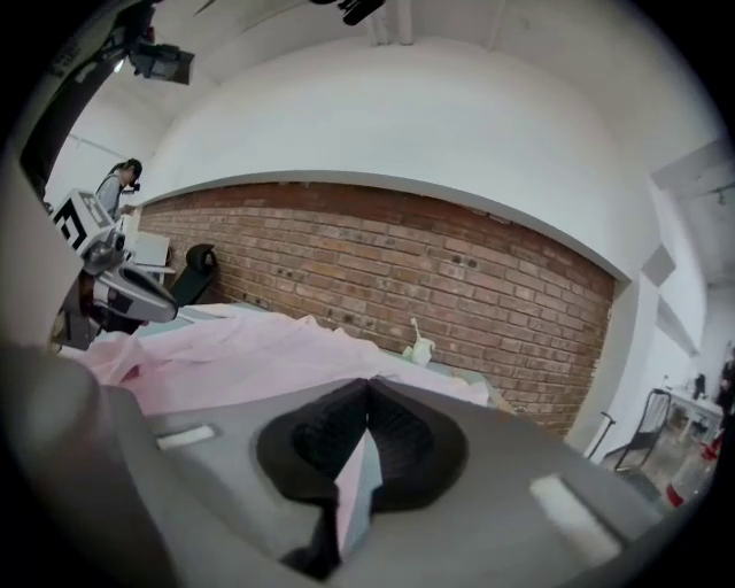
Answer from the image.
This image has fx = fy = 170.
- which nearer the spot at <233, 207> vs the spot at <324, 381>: the spot at <324, 381>
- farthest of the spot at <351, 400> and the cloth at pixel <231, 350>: the cloth at pixel <231, 350>
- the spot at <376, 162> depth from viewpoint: 583 millimetres
